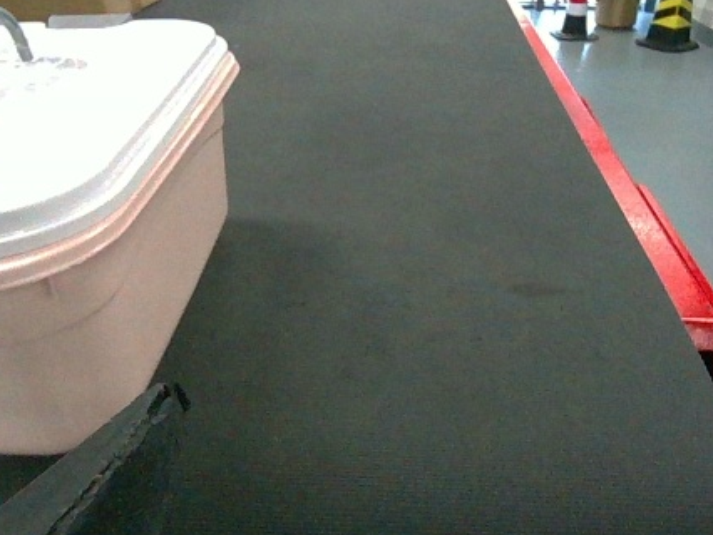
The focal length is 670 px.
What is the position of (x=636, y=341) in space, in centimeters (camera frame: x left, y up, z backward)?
(-19.2, -5.1, -45.0)

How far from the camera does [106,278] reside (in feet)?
1.059

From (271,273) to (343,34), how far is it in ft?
2.521

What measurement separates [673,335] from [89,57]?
1.454 ft

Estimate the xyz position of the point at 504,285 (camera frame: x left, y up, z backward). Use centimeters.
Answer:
(-11.4, -1.4, -51.1)

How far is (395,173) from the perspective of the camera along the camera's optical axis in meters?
0.693

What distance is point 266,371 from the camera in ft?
1.427

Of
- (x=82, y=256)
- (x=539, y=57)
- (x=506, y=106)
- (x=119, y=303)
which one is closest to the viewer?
(x=82, y=256)

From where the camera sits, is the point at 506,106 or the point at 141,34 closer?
the point at 141,34

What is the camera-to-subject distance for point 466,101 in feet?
2.871

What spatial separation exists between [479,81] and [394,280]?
1.725ft

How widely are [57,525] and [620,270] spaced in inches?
20.16

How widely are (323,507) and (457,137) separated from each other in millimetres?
512

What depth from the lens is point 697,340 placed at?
0.469 m

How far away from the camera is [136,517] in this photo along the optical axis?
9.1 cm

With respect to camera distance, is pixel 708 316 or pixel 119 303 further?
pixel 708 316

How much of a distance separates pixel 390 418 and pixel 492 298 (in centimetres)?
14.3

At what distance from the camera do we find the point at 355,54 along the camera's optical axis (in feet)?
3.505

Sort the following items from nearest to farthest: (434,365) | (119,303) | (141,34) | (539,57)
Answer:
(119,303) < (434,365) < (141,34) < (539,57)

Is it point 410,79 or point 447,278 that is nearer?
point 447,278

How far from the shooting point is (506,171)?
690 millimetres

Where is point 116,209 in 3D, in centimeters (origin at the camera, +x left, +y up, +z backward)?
(11.0, 2.6, -31.0)

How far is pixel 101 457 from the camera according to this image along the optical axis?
8.6 centimetres
